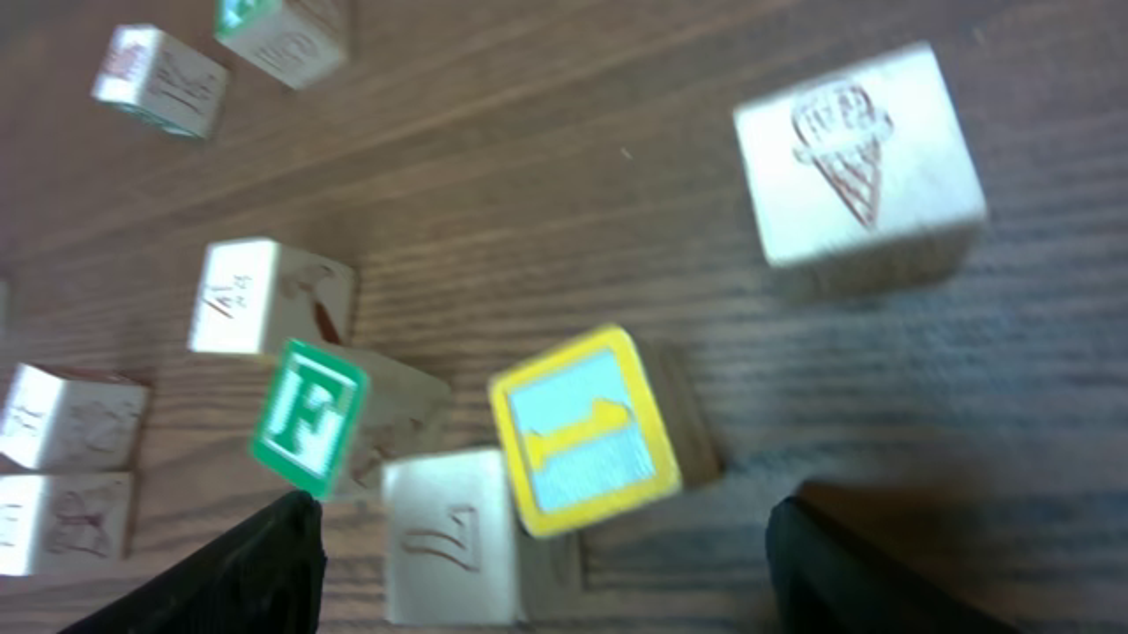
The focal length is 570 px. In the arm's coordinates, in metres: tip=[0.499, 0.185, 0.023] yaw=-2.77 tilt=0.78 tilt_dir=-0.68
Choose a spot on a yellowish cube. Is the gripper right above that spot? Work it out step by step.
Yellowish cube: at (605, 439)
Spot straight below the gripper: (562, 522)
Offset right in the image ≈ 0.007 m
Offset up in the image ≈ 0.013 m
Image right, in the arm's axes = (cos(yaw), sin(yaw)) = (cos(-2.77), sin(-2.77)) = (-0.932, -0.363)
Image up, in the arm's axes = (-sin(yaw), cos(yaw)) = (0.363, -0.932)
Move = offset right × image right + offset up × image up = 0.007 × (-0.932, -0.363) + 0.013 × (0.363, -0.932) = (-0.002, -0.015) m
New position = tip + move = (0.499, 0.185) + (-0.002, -0.015) = (0.497, 0.170) m
Length of the move = √((-0.002)² + (-0.015)²) = 0.015 m
Lined up (within 0.02 m)? 0.015 < 0.02, so yes
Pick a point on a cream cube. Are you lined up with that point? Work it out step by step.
Cream cube: at (163, 81)
Spot straight below the gripper: (562, 522)
Offset right in the image ≈ -0.178 m
Offset up in the image ≈ 0.147 m
Image right, in the arm's axes = (cos(yaw), sin(yaw)) = (cos(-2.77), sin(-2.77)) = (-0.932, -0.363)
Image up, in the arm's axes = (-sin(yaw), cos(yaw)) = (0.363, -0.932)
Move = offset right × image right + offset up × image up = -0.178 × (-0.932, -0.363) + 0.147 × (0.363, -0.932) = (0.219, -0.072) m
New position = tip + move = (0.499, 0.185) + (0.219, -0.072) = (0.718, 0.113) m
Length of the move = √(0.219² + (-0.072)²) = 0.231 m
Lined up (within 0.02 m)? 0.231 ≥ 0.02, so no
